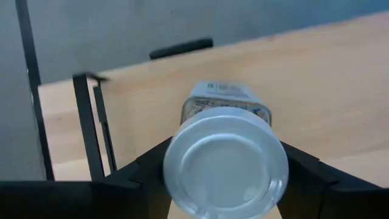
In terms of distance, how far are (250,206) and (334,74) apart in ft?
0.498

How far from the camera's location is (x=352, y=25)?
0.170 meters

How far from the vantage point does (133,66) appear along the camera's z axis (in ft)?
0.603

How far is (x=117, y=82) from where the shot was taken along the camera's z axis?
185mm

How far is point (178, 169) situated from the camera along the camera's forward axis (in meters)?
0.074

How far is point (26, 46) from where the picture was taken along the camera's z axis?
1.147 meters

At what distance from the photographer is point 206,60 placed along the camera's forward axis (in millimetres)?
177

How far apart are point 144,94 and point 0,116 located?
148.5 cm

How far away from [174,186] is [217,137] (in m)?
0.026

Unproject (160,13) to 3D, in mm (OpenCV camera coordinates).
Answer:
(-201, -545, 1091)

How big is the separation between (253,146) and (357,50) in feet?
0.539

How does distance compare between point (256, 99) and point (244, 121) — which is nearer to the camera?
point (244, 121)

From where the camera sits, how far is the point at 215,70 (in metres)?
0.176

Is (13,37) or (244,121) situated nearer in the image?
(244,121)

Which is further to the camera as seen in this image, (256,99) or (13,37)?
(13,37)

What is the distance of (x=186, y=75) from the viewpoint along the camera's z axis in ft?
0.583

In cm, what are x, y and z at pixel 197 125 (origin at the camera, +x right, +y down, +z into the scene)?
(0.1, 0.5, 7.2)
